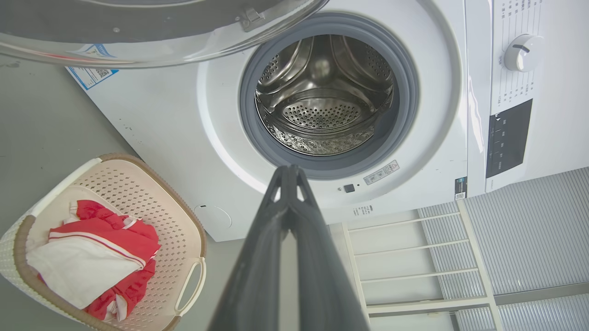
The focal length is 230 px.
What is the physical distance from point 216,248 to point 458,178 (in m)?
0.726

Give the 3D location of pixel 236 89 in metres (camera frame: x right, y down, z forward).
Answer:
(-0.111, -0.139, 0.451)

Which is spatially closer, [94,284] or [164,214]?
[94,284]

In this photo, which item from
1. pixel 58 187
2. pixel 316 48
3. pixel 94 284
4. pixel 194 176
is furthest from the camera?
pixel 316 48

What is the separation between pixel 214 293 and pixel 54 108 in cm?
63.2

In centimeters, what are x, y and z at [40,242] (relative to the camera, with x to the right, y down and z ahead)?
(-41.3, 13.7, 35.1)

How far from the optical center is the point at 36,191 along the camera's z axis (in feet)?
1.232

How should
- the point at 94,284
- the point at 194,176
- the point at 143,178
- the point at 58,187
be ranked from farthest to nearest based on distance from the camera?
the point at 194,176 → the point at 143,178 → the point at 94,284 → the point at 58,187

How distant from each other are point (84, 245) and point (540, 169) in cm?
93.6

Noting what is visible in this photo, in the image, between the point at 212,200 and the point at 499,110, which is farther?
the point at 212,200

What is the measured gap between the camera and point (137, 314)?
0.426 m

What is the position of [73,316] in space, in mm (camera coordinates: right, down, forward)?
(-291, 209, 283)

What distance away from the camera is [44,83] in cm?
43.0

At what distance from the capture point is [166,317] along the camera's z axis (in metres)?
0.408

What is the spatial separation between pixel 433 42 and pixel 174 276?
665 millimetres

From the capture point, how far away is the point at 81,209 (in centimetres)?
41.8

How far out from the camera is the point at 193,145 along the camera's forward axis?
51.5 cm

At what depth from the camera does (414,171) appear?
19.39 inches

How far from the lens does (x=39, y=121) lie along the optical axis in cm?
41.1

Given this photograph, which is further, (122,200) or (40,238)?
(122,200)

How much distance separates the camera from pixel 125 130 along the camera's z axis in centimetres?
51.7

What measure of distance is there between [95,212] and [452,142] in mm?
714

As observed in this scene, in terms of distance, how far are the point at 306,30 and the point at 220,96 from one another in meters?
0.210
